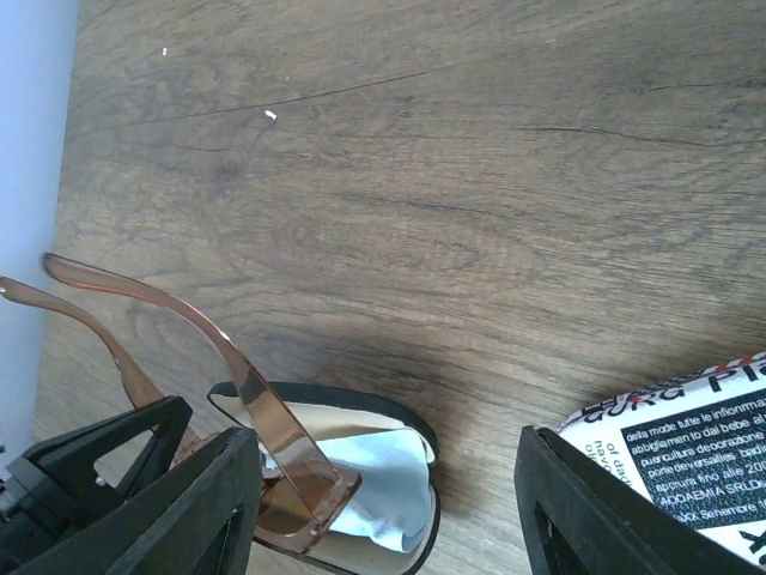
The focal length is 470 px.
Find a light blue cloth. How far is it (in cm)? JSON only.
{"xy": [389, 509], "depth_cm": 24.2}
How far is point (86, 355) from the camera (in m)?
0.510
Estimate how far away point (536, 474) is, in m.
0.087
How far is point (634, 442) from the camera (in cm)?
16.9
